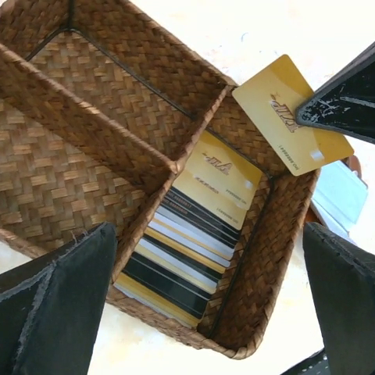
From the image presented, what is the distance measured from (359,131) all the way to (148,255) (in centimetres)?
18.1

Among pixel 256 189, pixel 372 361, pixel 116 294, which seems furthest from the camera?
pixel 256 189

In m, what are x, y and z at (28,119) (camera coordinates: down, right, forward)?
(-0.056, -0.131, 0.286)

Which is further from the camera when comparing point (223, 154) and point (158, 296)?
point (223, 154)

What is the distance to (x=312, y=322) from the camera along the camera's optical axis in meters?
0.34

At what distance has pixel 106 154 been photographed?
0.910ft

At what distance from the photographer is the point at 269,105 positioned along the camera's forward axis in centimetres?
23.6

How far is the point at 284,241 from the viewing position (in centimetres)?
26.8

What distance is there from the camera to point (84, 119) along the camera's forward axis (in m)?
0.24

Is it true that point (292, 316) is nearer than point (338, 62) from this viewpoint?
Yes

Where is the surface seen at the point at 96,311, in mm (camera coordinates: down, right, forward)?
(46, -33, 126)

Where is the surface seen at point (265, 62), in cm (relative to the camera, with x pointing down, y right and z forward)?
(-15.5, 9.6, 41.0)

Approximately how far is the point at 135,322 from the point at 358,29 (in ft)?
1.73

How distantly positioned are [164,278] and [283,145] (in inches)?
5.56

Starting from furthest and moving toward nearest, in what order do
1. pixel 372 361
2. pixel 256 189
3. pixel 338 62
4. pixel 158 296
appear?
pixel 338 62 → pixel 256 189 → pixel 158 296 → pixel 372 361

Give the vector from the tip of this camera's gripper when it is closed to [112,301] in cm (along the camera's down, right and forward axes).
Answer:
(6.0, -6.1, 8.9)

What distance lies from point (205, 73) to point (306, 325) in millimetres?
263

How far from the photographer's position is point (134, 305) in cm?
22.7

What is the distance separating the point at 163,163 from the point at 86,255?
0.13 metres

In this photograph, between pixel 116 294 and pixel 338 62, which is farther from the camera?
pixel 338 62

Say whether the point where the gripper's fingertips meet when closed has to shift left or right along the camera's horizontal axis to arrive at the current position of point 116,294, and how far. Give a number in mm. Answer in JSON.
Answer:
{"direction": "left", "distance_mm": 57}

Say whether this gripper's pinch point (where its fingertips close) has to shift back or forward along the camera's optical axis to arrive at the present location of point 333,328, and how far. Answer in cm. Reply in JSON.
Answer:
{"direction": "back", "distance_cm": 3.9}

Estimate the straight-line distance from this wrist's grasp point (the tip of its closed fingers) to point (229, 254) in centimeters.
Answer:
16.4

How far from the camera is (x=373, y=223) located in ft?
1.34

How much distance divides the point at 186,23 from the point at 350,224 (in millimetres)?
298

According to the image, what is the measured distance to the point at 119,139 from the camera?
0.24 metres

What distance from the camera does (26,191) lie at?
0.890ft
